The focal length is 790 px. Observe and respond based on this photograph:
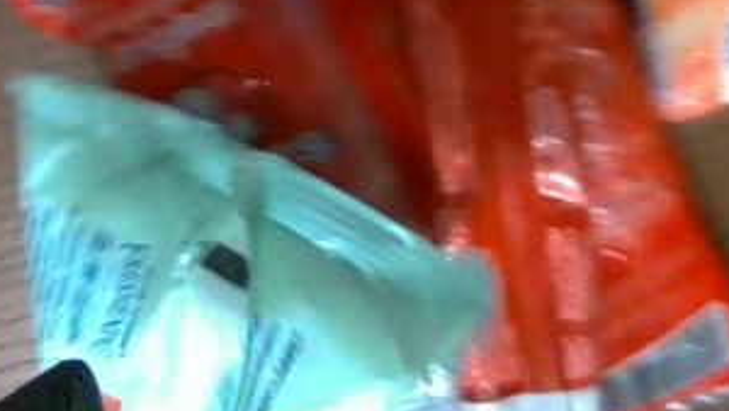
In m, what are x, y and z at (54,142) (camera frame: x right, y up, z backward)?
(-0.052, 0.011, -0.137)

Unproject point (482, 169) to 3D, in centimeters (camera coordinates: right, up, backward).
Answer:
(2.1, 0.7, -13.8)

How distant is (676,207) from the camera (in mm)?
156

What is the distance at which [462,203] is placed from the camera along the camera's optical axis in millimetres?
140

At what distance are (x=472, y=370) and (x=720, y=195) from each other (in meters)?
0.080

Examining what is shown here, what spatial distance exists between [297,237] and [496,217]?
3.6 centimetres

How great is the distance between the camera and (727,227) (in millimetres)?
185

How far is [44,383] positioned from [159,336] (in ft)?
0.121

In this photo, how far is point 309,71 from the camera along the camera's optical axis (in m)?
0.141

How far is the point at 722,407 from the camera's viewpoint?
200mm

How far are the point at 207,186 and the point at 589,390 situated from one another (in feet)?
0.257

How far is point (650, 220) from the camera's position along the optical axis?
154 millimetres

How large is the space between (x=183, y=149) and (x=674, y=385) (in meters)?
0.111

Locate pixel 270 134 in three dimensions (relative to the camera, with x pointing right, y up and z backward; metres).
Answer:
(-0.016, 0.013, -0.142)

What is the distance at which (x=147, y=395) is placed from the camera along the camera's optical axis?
0.130 meters

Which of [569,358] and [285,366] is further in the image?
[569,358]

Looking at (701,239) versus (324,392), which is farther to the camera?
(701,239)

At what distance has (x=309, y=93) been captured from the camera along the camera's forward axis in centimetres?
14.1

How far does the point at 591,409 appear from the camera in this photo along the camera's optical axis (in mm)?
147

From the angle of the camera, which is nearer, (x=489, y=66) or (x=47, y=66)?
(x=489, y=66)
